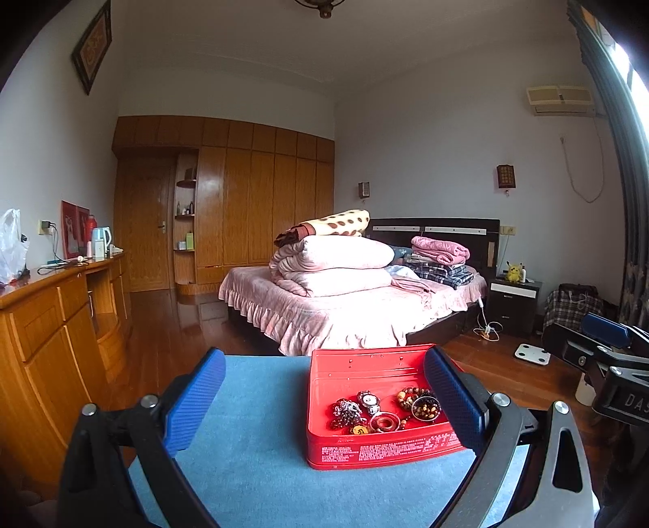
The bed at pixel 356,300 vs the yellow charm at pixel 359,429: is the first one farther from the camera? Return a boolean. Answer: True
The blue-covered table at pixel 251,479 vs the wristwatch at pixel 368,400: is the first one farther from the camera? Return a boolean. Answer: False
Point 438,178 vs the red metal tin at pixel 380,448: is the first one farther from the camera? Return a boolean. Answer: True
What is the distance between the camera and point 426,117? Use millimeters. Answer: 2568 millimeters
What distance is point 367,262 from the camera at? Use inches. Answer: 57.3 inches
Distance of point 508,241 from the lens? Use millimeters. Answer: 2000 millimeters
